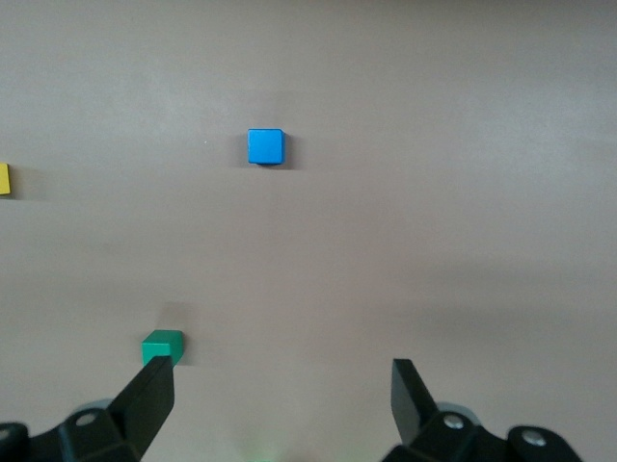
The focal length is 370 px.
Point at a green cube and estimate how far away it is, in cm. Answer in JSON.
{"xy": [163, 346], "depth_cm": 61.0}
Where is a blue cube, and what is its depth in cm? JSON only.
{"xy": [266, 146], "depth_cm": 54.0}
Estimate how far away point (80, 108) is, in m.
0.593
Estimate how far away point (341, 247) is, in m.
0.617
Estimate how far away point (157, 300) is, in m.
0.649
